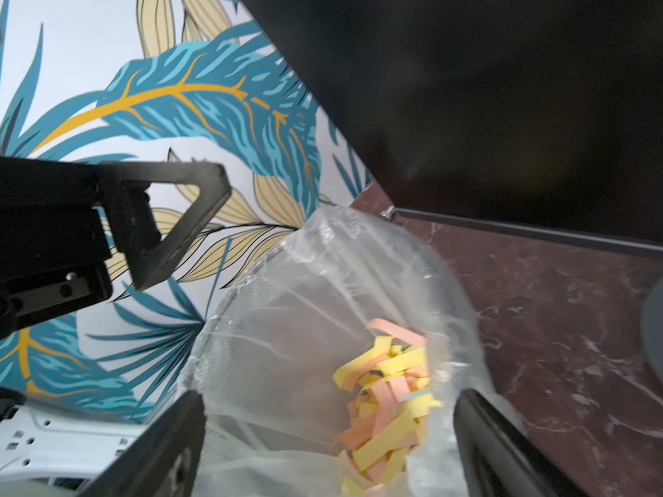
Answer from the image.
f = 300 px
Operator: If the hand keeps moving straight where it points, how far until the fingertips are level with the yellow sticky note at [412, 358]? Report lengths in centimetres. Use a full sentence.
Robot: Depth-wise, along the approach, the yellow sticky note at [412, 358] lies in front of the fingers by 19.9 centimetres.
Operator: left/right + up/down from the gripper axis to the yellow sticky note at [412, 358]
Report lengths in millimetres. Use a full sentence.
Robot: It's 98 millimetres to the right and 201 millimetres down in the gripper's frame.
